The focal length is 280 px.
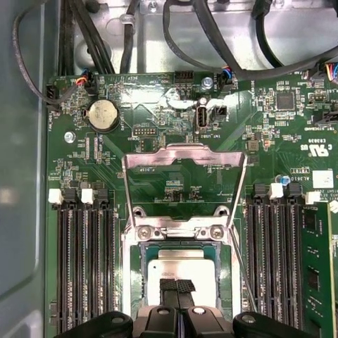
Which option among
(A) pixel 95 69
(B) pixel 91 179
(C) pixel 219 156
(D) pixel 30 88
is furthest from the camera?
(A) pixel 95 69

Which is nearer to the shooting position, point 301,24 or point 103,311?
point 103,311

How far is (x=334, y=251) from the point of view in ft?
0.602

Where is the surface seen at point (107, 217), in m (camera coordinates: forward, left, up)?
(0.182, 0.041, -0.032)

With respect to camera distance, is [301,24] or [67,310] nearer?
[67,310]

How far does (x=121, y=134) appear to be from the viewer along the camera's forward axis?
18.9 cm

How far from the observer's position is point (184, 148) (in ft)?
0.421

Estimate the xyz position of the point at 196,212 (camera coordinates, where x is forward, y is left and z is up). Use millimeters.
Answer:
(185, -18, -29)

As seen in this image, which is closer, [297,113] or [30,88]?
[30,88]

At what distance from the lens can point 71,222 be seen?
180 mm

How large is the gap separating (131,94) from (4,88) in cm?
7.9

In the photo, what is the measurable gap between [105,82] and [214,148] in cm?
8.8

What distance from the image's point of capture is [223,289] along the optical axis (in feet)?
0.588

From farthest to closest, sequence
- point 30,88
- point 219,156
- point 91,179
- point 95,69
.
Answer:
point 95,69 > point 91,179 > point 30,88 > point 219,156

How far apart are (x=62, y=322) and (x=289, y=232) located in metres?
0.158

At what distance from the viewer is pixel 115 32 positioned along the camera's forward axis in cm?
21.4

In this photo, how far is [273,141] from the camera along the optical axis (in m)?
0.189

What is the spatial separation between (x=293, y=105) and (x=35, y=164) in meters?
0.175

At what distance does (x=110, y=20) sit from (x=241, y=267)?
0.672 feet

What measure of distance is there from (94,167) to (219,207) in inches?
3.45

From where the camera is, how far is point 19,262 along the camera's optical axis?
155mm

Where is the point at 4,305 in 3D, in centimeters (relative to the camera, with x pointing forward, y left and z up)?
(13.8, 8.6, -7.1)

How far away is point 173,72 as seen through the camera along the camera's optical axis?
0.193 metres
